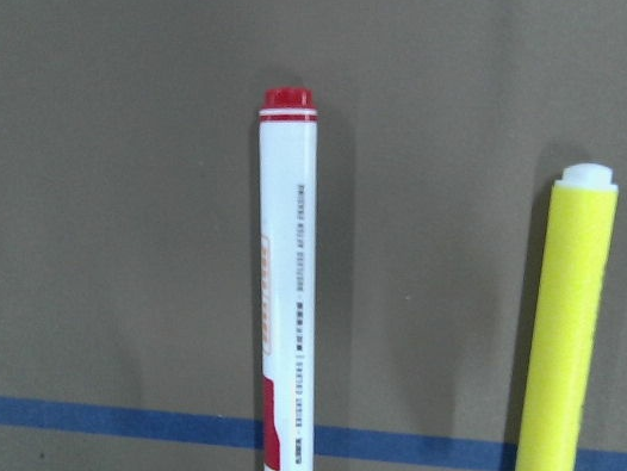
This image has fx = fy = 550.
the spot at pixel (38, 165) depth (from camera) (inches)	6
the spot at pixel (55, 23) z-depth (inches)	6
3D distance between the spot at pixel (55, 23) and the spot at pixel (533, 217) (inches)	6
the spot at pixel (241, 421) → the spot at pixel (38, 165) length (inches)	4
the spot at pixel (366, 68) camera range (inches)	6
